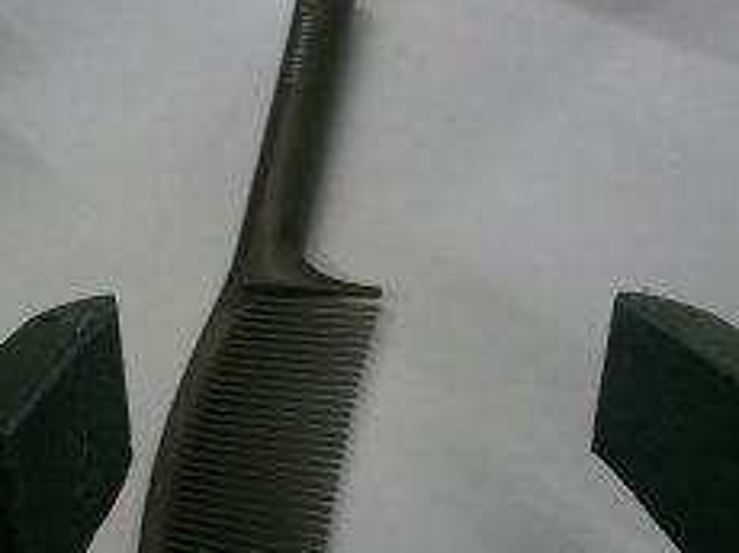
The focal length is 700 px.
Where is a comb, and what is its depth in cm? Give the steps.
Pixel: (255, 451)
Endpoints: (208, 322), (369, 352)
Apparent span = sqrt((369 - 208)^2 + (352 - 322)^2) = 164 px
Real span: about 4.5 cm
Depth = focal length * real span / apparent span = 700 * 4.5 / 164 = 19.2 cm
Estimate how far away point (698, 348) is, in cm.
8.3
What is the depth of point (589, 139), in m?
0.186
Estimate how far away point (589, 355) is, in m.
0.165
